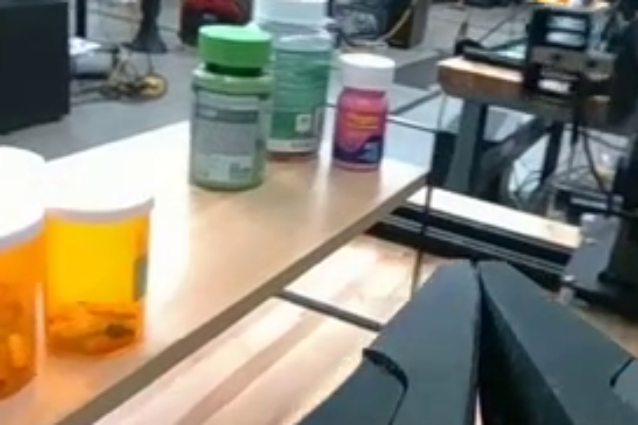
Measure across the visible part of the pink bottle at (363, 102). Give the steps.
Physical span ≈ 8.3 cm
Opposite edges: (358, 170), (367, 53)
Span in the image = √((367 - 358)² + (170 - 53)²) = 117 px
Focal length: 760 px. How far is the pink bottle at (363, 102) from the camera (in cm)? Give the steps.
Depth = focal length × physical span / span in the image = 760 × 8.3 / 117 = 53.9 cm
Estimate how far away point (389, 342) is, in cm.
7.6
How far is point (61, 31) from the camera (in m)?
3.228
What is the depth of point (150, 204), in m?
0.299
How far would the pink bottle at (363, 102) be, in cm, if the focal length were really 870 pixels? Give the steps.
Depth = focal length × physical span / span in the image = 870 × 8.3 / 117 = 61.7 cm
